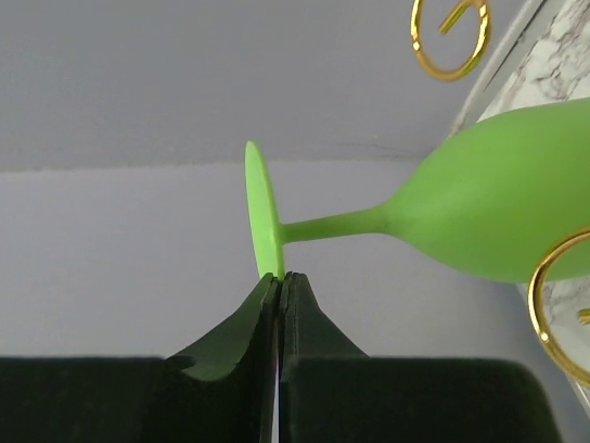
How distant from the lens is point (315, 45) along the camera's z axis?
0.446 metres

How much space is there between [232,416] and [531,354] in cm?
51.6

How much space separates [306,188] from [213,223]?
0.436ft

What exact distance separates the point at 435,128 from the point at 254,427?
589 mm

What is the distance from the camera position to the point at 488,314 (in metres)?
0.488

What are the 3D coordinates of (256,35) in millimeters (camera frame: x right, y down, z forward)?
(-38, -183, 421)

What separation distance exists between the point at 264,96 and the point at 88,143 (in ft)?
0.658

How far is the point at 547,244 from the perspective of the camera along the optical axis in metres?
0.145

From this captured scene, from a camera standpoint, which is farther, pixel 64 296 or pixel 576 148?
pixel 64 296

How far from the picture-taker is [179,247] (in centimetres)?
46.0

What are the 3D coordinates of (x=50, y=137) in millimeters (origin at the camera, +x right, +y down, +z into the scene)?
(-258, -88, 452)

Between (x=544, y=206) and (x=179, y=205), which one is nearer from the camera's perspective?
(x=544, y=206)

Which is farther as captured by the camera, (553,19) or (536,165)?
(553,19)

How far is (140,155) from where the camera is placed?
503 millimetres

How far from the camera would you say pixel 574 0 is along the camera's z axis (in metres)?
0.400

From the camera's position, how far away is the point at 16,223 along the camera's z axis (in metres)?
0.441

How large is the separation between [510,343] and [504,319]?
0.029 m

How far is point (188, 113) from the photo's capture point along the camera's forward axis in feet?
1.555

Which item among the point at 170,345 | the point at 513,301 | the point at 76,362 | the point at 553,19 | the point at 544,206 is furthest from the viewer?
the point at 513,301

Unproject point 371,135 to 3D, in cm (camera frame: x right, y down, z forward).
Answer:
(10.3, -11.6, 57.4)

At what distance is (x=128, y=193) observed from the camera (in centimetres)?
49.0

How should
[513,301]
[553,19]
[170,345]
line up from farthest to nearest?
[513,301], [553,19], [170,345]

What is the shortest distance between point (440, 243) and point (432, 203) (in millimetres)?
15
